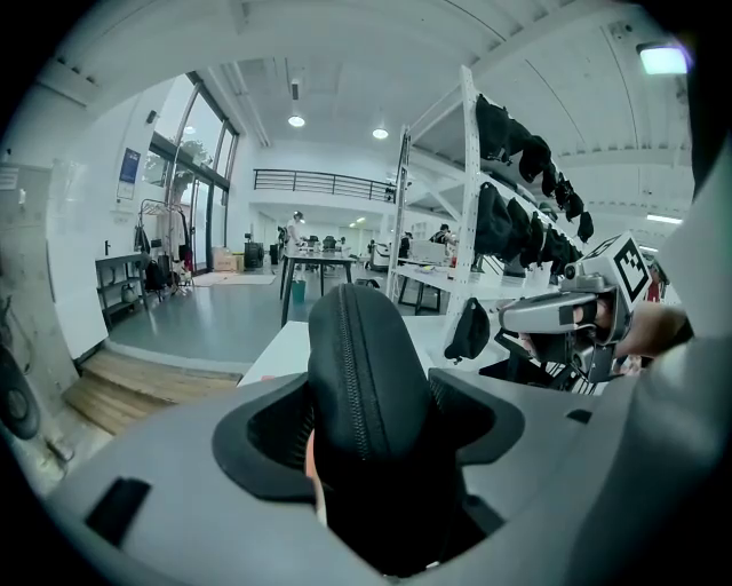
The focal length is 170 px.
Pixel x=407, y=422 to pixel x=245, y=274, how far (feet)? No need to be exact. Answer: 16 feet
Estimate how far from the lens pixel x=232, y=163 is. Report lengths in feet. No need to be exact. Answer: 12 feet
Work out how far pixel x=415, y=248 is from the camera's viewpoint. Report lengths in feet. No need to be exact. Answer: 8 feet
quick check: pixel x=310, y=302 or pixel x=268, y=155 closer to cam? Answer: pixel x=310, y=302
Depth to pixel x=245, y=274, please. Report lengths in feet. No need to be exact. Answer: 12 feet
